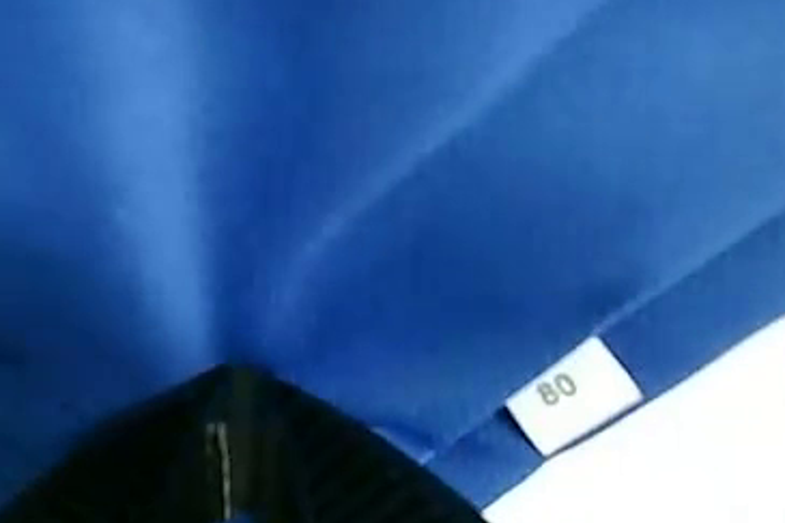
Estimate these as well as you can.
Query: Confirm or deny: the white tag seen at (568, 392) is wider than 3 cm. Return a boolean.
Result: false
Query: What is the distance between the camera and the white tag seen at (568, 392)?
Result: 130 mm
